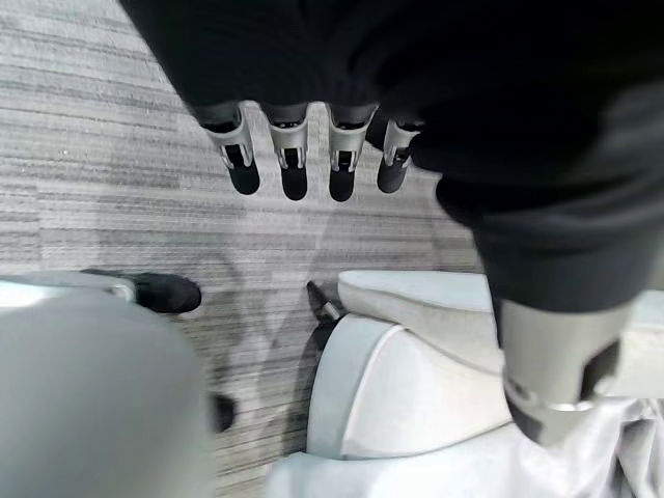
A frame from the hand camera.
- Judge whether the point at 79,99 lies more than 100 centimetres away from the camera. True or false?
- False.
